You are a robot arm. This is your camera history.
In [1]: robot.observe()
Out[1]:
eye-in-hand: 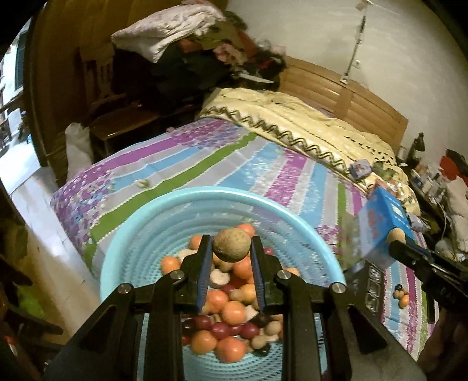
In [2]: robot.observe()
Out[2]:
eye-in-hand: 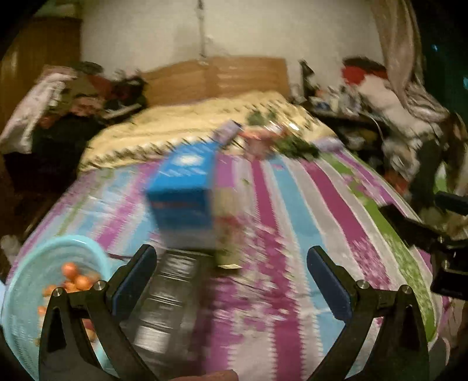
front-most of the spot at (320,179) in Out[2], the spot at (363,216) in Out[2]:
The spot at (363,216) in Out[2]
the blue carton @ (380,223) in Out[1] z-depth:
10.9 inches
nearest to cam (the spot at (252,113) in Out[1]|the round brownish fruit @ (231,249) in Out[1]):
The round brownish fruit @ (231,249) in Out[1]
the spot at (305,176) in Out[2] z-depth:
21.8 inches
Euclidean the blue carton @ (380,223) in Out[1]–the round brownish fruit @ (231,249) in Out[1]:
13.8 inches
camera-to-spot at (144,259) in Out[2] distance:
3.4 inches
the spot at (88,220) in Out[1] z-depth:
11.8 inches
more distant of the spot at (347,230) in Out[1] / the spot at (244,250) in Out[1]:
The spot at (347,230) in Out[1]
